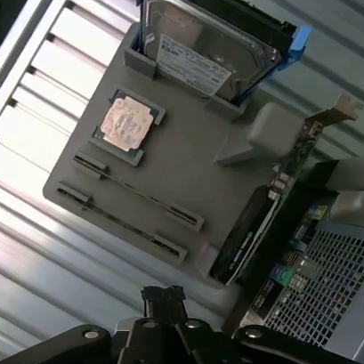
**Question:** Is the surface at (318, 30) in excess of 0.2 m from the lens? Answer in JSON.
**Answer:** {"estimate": true}

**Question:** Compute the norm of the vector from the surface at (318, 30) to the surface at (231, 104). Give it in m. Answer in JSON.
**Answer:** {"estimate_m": 0.147}

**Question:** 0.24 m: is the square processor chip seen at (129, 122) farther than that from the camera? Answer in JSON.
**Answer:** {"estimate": true}

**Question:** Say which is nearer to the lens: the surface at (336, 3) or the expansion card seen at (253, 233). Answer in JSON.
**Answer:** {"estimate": "expansion card seen at (253, 233)"}

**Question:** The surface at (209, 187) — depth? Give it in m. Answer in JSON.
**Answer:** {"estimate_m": 0.368}

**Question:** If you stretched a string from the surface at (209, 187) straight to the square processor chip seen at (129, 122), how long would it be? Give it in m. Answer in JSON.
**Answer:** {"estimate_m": 0.105}

